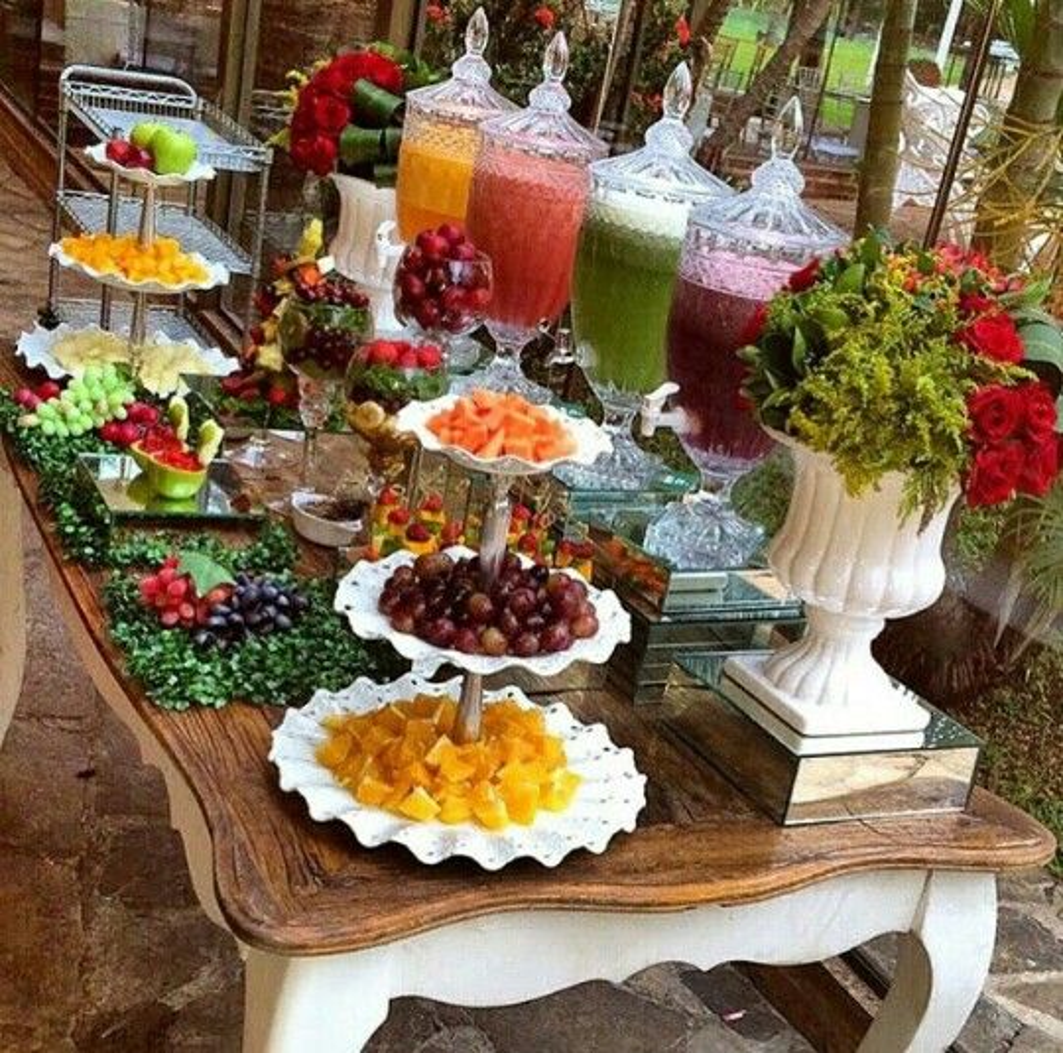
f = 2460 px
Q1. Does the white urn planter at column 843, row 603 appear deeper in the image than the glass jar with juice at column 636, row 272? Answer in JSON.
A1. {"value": false}

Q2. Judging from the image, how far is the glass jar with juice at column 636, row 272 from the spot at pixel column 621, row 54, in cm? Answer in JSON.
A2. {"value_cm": 104.8}

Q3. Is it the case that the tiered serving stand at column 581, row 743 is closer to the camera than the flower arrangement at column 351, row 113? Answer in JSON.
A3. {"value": true}

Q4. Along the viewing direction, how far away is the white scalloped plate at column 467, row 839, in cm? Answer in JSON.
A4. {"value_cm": 198.9}

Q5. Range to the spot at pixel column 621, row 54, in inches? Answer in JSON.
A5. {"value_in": 138.4}

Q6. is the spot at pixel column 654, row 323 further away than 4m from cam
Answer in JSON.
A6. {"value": false}

